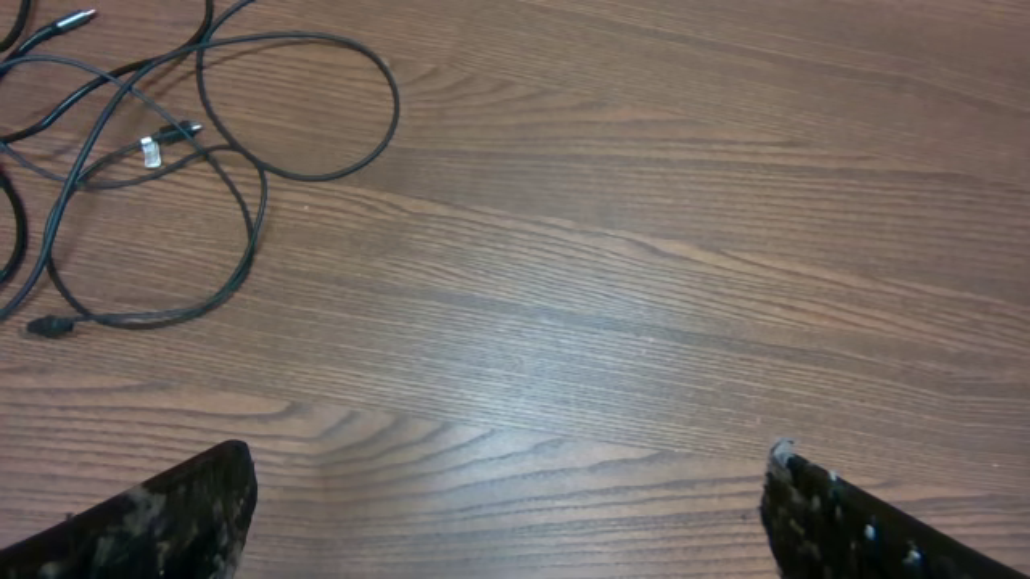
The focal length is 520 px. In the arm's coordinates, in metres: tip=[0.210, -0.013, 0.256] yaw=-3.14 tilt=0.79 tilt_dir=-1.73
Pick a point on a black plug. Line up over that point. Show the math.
Black plug: at (52, 327)
Going straight down, the gripper lands at: (451, 466)
Gap right in the image: about -0.258 m
Gap up in the image: about 0.081 m
Image right, in the arm's axes = (cos(yaw), sin(yaw)) = (cos(-3.14), sin(-3.14)) = (-1.000, -0.002)
Image up, in the arm's axes = (-sin(yaw), cos(yaw)) = (0.002, -1.000)
Move = gap right * image right + gap up * image up = -0.258 * (-1.000, -0.002) + 0.081 * (0.002, -1.000) = (0.258, -0.080) m
New position = tip + move = (0.210, -0.013) + (0.258, -0.080) = (0.468, -0.093) m
Distance to move = sqrt(0.258^2 + (-0.080)^2) = 0.270 m
Lined up already (within 0.02 m)? 0.270 >= 0.02, so no
